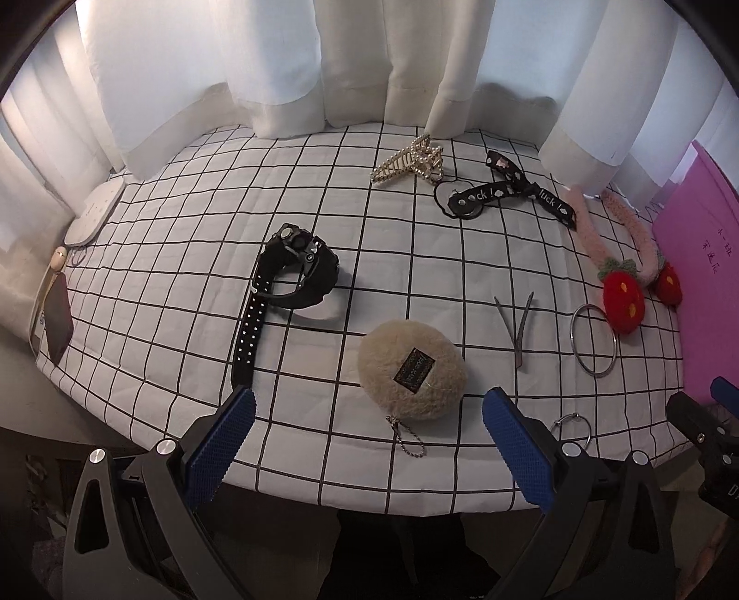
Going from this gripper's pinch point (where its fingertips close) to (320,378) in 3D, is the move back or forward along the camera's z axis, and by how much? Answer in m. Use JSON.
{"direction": "forward", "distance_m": 0.077}

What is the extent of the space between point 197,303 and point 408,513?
0.251 metres

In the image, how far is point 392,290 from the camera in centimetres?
23.4

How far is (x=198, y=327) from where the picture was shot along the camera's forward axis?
22.3 cm

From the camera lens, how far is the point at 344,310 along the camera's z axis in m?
0.228

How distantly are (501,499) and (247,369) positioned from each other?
0.720 feet

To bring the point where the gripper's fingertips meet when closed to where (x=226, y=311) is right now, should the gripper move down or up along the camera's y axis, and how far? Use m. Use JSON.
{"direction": "up", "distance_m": 0.032}

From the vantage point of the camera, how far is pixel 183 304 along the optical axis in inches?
9.12

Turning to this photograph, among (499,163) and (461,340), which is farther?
(499,163)

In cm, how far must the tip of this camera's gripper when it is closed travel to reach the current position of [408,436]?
8.6

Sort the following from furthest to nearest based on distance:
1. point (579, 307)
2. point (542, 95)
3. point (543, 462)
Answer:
point (542, 95) > point (579, 307) > point (543, 462)

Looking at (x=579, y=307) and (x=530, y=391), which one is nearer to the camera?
(x=530, y=391)

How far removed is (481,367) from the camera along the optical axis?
0.208m

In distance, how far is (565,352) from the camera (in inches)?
8.21

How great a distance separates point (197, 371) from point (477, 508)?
0.248m

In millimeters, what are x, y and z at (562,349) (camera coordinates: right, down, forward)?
(172, 36, 210)

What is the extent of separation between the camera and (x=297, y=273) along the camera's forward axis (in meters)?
0.243

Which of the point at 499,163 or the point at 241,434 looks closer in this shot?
the point at 241,434

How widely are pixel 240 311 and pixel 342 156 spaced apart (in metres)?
0.214

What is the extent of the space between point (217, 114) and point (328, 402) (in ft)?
1.517

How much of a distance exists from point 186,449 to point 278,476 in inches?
5.33

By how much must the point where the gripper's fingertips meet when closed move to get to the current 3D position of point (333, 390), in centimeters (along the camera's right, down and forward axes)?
(-2.7, 2.6, 7.3)

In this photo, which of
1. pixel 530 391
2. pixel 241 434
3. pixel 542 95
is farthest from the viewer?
pixel 542 95

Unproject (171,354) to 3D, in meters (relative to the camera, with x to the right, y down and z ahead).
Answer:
(-0.181, 0.042, 0.212)

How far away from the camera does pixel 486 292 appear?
0.232 metres

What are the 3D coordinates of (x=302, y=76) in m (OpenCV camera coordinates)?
(-0.078, -0.272, 0.243)

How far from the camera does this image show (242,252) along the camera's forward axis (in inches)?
9.95
